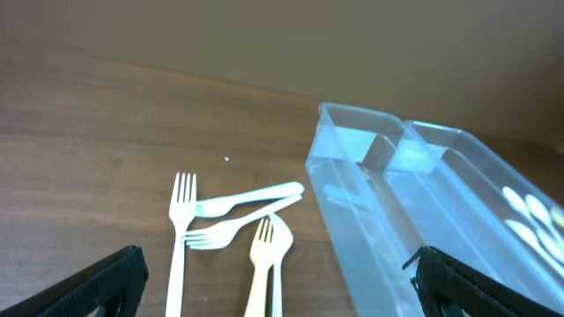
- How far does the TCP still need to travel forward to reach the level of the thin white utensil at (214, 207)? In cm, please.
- That'd be 19.2cm.
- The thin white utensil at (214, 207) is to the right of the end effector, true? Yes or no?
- no
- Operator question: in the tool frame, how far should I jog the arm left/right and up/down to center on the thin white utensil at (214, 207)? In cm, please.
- It's 7.4cm to the left and 11.7cm down.
